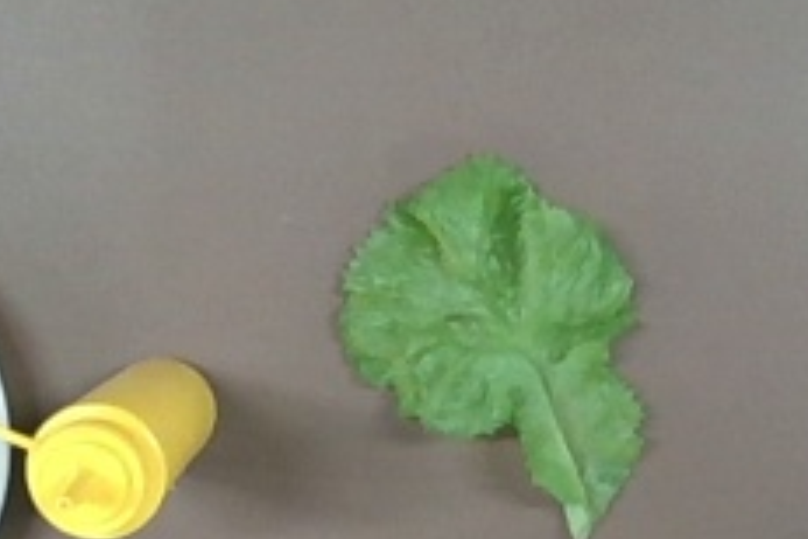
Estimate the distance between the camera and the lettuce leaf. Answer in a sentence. The lettuce leaf appears at a camera distance of 57.3 centimeters.
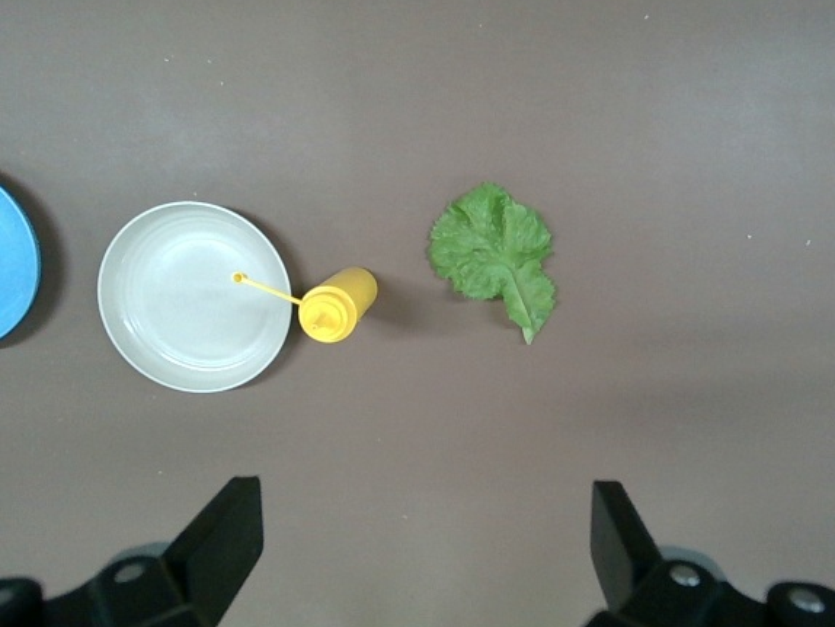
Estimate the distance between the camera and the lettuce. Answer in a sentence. The lettuce appears at a camera distance of 57.4 centimeters.
